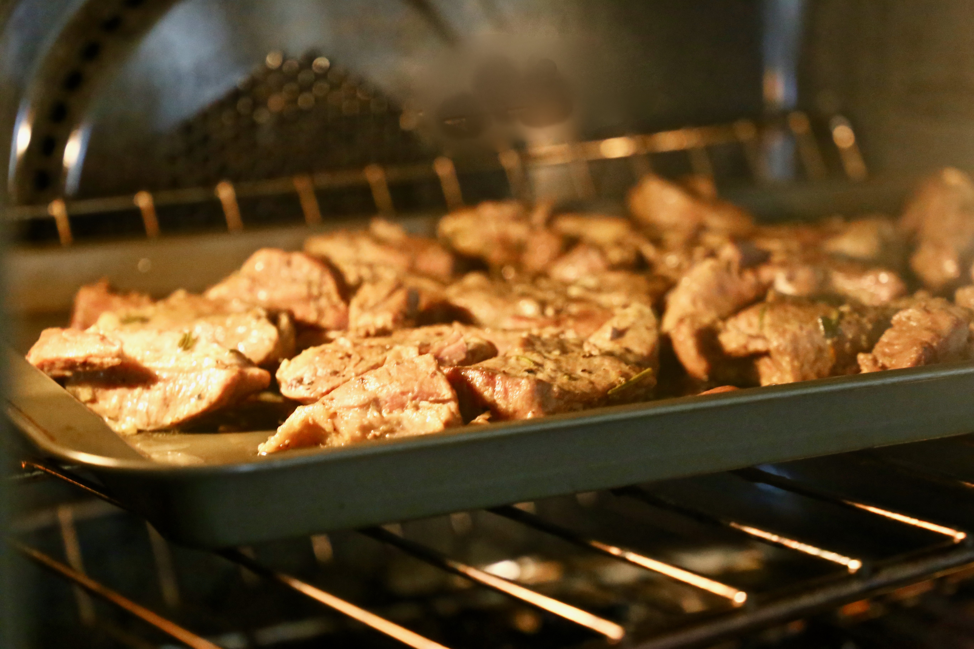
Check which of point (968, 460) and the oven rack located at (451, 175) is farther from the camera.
oven rack located at (451, 175)
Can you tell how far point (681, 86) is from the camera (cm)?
79.6
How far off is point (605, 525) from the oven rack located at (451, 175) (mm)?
210
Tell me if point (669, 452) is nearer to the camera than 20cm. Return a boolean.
false
